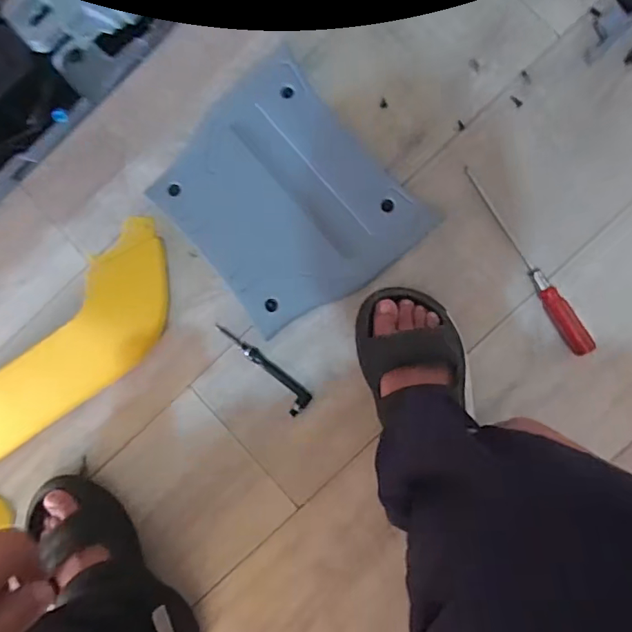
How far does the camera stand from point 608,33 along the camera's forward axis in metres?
0.606

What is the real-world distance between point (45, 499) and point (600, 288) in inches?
27.15

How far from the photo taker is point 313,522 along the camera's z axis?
0.625 meters

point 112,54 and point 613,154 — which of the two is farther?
point 613,154

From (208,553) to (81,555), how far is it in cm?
14.5

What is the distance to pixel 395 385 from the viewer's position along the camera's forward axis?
1.874 ft

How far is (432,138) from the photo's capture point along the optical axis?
62.5cm

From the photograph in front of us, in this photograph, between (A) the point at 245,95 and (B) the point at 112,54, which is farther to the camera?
(A) the point at 245,95

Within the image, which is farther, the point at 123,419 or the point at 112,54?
the point at 123,419

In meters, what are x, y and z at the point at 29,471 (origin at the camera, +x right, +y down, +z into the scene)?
(-0.353, 0.191, 0.644)

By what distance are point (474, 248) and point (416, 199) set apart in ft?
0.296

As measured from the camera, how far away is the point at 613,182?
2.037 ft

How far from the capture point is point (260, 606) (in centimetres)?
63.5

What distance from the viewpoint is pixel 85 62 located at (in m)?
0.396

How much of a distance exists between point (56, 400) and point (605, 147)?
721 mm

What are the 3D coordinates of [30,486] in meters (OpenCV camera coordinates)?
(-0.353, 0.211, 0.647)

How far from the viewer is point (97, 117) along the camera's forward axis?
0.628 m

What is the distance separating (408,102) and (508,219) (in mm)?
185

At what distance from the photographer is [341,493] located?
61.8cm

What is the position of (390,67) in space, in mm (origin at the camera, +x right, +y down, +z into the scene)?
(90, -301, 633)

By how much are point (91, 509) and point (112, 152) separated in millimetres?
428
